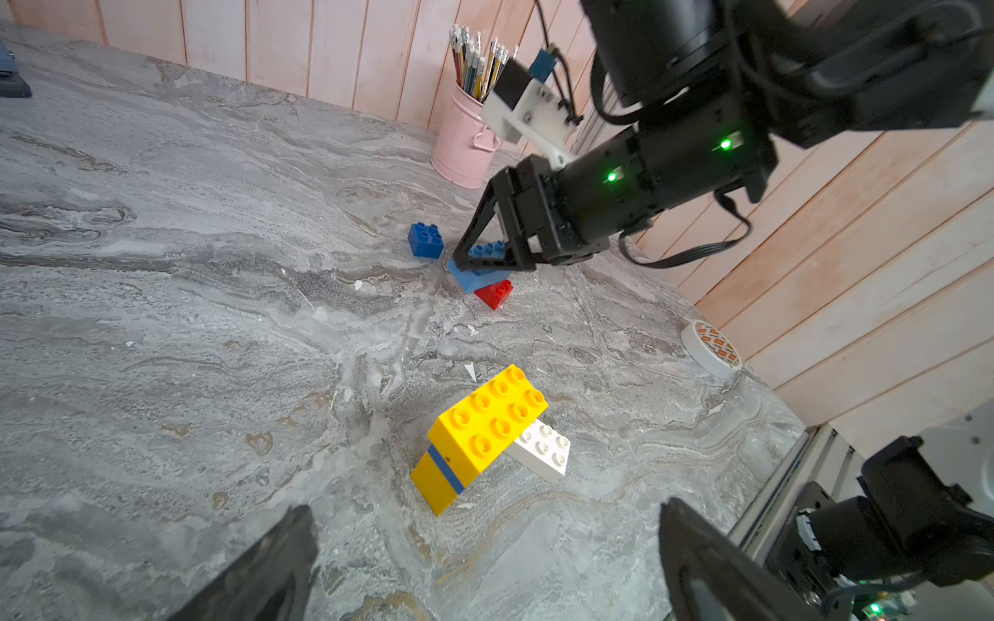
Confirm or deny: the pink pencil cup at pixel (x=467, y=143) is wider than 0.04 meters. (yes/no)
yes
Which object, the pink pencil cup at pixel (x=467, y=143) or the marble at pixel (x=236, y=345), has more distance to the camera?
the pink pencil cup
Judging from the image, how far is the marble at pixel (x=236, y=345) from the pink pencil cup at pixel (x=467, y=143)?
389 millimeters
